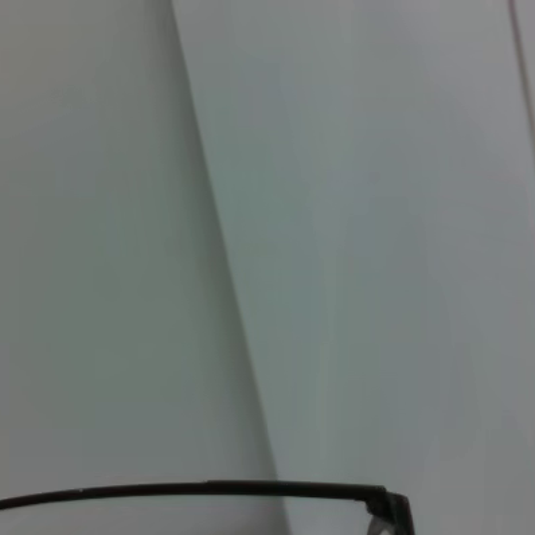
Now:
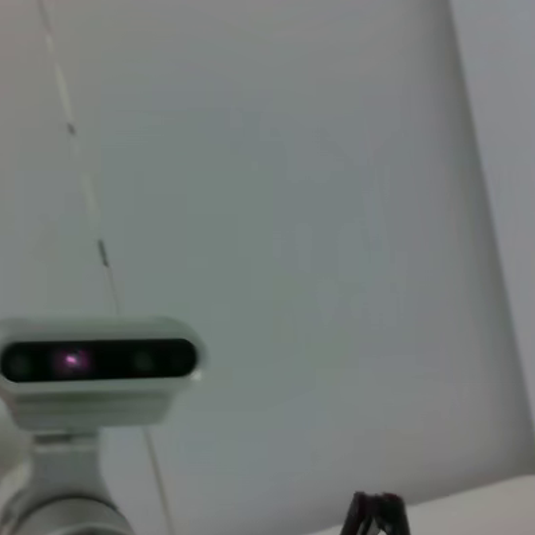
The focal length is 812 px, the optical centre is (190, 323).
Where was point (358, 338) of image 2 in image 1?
[111, 416]
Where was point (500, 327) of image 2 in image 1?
[248, 398]
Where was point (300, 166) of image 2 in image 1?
[46, 245]
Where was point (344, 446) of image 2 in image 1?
[100, 528]
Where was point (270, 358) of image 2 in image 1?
[20, 443]
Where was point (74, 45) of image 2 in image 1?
out of view
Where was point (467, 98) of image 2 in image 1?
[208, 182]
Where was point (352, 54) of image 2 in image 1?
[96, 136]
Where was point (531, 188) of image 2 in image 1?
[266, 270]
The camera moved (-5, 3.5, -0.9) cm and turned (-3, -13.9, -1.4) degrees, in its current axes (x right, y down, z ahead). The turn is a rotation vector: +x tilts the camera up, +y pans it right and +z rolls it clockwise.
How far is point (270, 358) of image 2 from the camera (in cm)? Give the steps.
Same point in image 1: (20, 443)
Lens distortion: small
With the camera's turn undone = (20, 443) rotated by (3, 13.9, 1.4) degrees = (218, 396)
Parallax in x = 218 − 270 = -52 px
Pixels from centre = 218 − 190 = 28 px
Depth = (focal length × move right − pixels from centre × move ahead) ÷ parallax = (812 × (-5) − 28 × (-0.9)) ÷ (-52) = (-4060 − (-25.2)) ÷ (-52) = -4034.8 ÷ (-52) = 77.6 cm
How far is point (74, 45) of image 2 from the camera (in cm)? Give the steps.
Same point in image 1: out of view, so can't triangulate
Estimated depth ≈ 71.9 cm
